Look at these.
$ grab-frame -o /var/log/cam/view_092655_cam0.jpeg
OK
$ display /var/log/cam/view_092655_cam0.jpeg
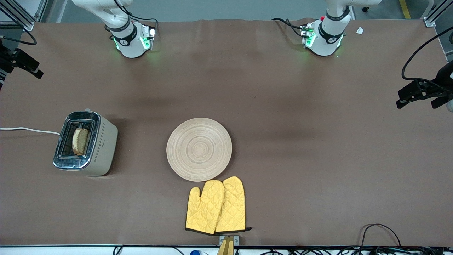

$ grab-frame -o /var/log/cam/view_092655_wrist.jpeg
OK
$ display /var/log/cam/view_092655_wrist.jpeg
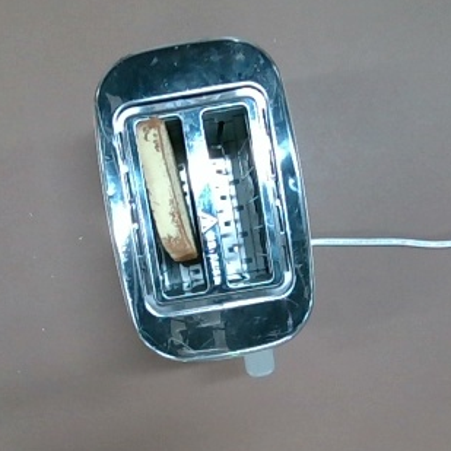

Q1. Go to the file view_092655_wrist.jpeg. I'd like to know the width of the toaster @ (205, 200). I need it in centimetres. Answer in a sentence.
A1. I'd put it at 15 centimeters.

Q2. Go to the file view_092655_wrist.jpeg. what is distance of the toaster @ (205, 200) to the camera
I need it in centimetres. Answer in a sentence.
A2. I'd estimate 44 centimeters.

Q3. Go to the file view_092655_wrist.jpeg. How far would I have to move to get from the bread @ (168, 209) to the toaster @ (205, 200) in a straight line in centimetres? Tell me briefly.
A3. About 3 centimeters.

